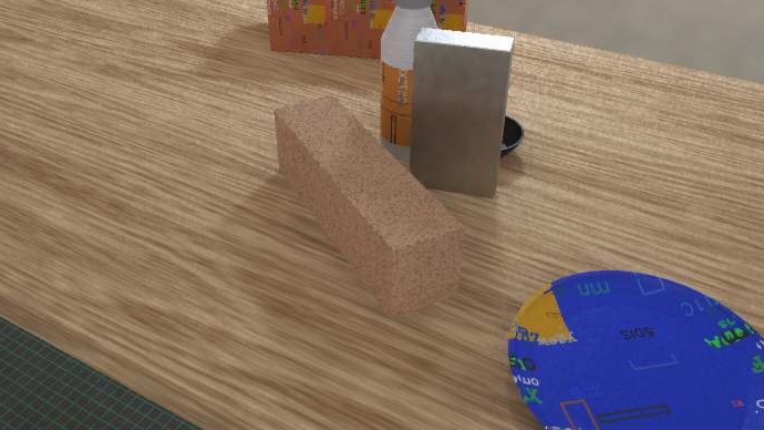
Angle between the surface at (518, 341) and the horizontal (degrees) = 29
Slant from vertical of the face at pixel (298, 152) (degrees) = 0
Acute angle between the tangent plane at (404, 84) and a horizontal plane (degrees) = 90
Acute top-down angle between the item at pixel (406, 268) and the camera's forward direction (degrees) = 29
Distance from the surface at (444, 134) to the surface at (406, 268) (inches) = 5.6
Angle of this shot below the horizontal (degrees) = 38
